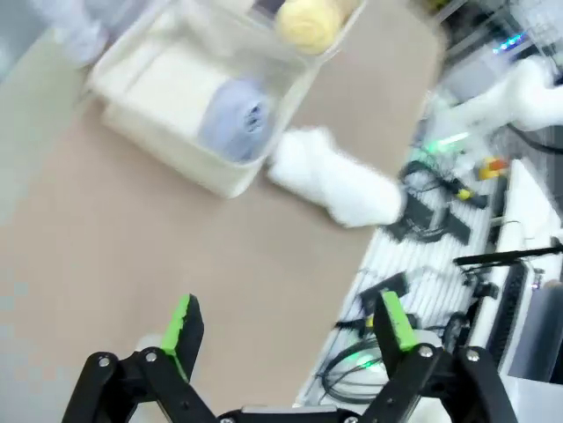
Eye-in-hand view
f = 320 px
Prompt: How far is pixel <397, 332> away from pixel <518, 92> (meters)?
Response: 0.767 meters

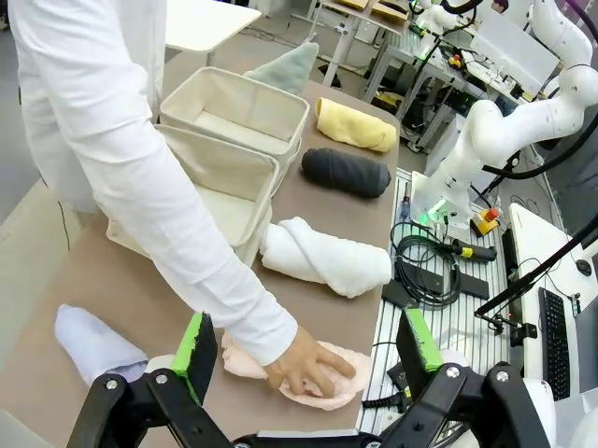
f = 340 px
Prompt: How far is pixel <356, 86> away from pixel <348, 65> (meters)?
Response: 0.477 meters

